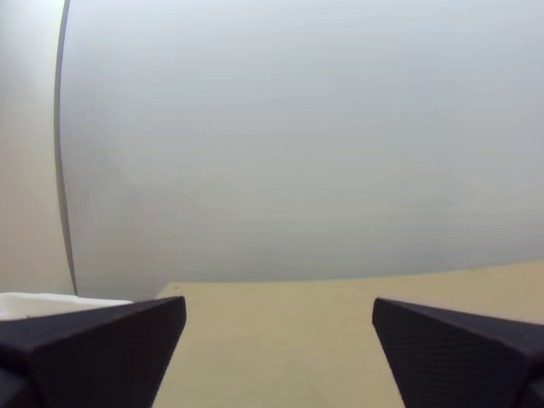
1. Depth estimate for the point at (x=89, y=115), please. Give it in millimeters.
About 683 mm.
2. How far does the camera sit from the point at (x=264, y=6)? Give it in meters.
About 0.614 m.
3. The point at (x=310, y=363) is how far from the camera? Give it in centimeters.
About 27.5 cm.
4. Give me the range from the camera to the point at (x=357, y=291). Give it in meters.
About 0.423 m.
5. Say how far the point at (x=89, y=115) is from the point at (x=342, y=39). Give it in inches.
About 24.4 in.
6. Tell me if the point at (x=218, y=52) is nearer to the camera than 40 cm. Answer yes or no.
No.
